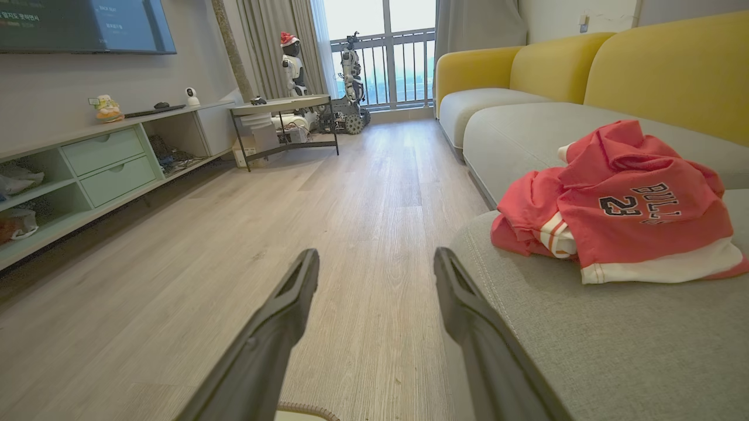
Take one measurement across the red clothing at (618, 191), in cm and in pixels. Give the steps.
Real size ≈ 16.8 cm
Edge pixels: (618, 122), (620, 281)
Size in pixels = √((620 - 618)² + (281 - 122)²) = 159 px
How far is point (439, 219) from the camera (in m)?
1.228
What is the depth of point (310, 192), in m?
1.709
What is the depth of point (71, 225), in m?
1.230
